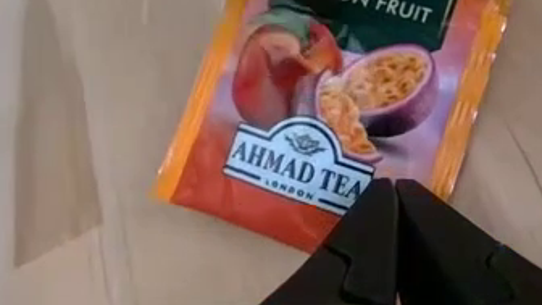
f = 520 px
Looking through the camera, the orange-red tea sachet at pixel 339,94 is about 0.11 m away.
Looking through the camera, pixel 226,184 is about 0.12 m away.
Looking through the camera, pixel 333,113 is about 0.11 m away.
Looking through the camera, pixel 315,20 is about 0.12 m away.
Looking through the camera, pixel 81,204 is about 0.16 m away.
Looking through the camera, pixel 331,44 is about 0.11 m away.
